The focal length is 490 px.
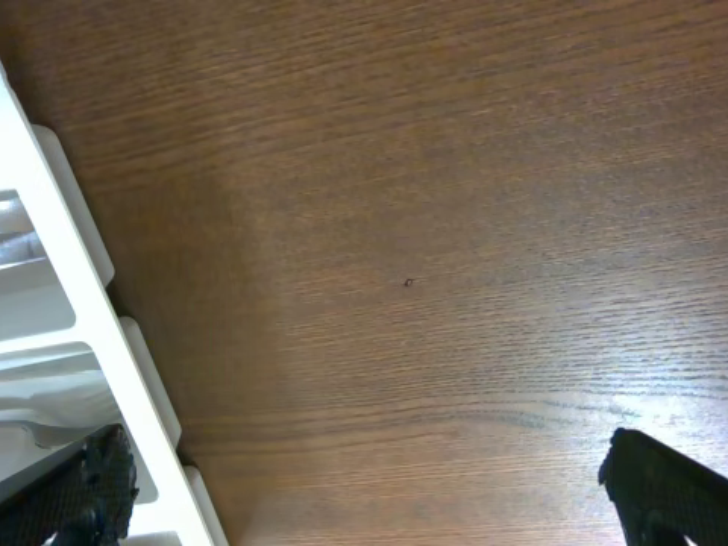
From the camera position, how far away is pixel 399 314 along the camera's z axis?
0.849 feet

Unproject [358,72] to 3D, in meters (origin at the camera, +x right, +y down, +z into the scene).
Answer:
(-0.002, -0.090, 0.220)

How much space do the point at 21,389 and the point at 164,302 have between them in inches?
4.43

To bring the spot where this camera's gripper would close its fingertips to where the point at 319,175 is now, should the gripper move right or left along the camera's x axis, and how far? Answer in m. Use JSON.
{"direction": "left", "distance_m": 0.022}

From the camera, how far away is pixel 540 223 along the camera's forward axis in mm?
234

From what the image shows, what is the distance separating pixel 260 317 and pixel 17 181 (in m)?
0.126

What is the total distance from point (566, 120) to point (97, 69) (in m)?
0.219

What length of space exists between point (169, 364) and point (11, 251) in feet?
0.336

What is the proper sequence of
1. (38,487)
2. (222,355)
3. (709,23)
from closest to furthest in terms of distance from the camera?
(38,487) < (709,23) < (222,355)

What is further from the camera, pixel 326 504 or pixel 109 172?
pixel 326 504

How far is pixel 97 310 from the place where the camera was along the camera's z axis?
215 millimetres

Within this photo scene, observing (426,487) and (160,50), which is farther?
(426,487)

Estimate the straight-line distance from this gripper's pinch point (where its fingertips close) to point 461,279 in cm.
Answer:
16.4

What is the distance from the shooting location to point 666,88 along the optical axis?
208 mm

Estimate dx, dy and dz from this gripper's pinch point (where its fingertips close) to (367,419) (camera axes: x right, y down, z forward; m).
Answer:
(0.001, 0.050, 0.189)

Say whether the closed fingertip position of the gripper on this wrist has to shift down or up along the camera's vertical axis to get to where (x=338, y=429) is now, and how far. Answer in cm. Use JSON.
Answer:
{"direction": "down", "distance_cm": 5.7}

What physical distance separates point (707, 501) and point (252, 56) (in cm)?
22.6

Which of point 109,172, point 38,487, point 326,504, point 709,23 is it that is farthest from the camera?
point 326,504

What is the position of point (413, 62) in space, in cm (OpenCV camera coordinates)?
(2.2, -9.3, 21.6)

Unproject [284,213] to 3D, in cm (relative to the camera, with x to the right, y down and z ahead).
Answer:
(-4.0, -3.0, 24.7)

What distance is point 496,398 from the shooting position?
269mm

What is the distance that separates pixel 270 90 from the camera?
0.227 meters

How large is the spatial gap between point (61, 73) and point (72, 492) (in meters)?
0.230

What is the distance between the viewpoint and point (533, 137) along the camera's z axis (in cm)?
22.1

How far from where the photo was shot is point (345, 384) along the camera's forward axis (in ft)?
0.910

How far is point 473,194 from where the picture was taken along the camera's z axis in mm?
233
